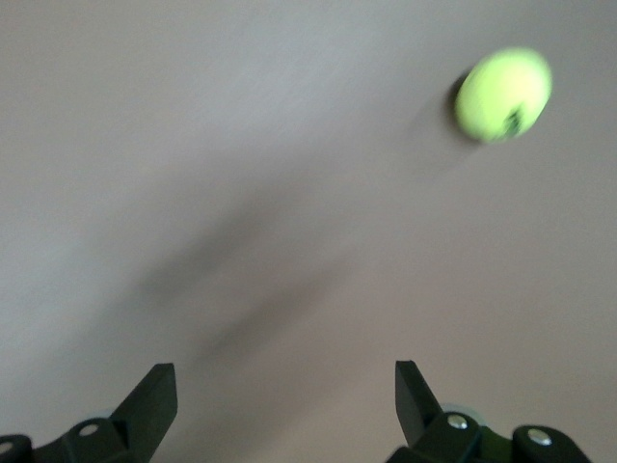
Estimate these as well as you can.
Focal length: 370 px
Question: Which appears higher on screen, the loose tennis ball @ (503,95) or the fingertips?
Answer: The loose tennis ball @ (503,95)

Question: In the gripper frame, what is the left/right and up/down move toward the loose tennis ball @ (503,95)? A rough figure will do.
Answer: Right: 16 cm / up: 15 cm

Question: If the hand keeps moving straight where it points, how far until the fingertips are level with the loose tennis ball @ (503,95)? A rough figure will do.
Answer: 15 cm

